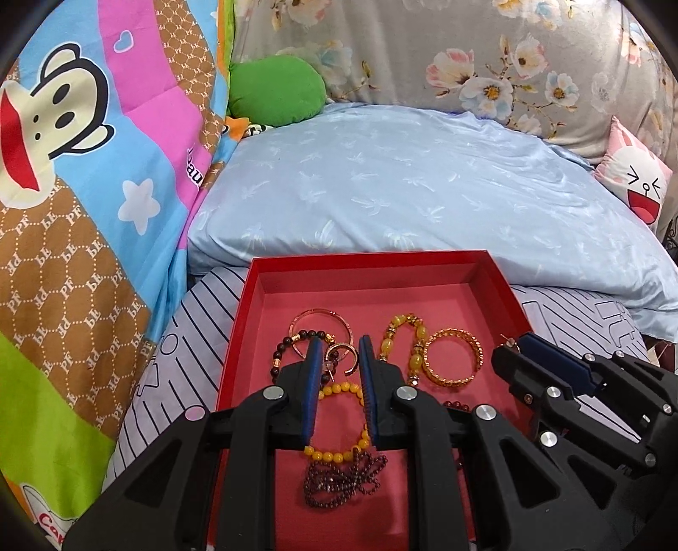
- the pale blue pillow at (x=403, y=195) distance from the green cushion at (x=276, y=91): 0.592 metres
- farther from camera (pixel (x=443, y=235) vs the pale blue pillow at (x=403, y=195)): The pale blue pillow at (x=403, y=195)
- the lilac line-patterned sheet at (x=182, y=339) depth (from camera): 0.229 metres
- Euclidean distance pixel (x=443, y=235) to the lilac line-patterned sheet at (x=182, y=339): 0.307 metres
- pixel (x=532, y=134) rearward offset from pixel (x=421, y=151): 0.244 metres
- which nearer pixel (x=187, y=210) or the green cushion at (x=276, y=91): Pixel (x=187, y=210)
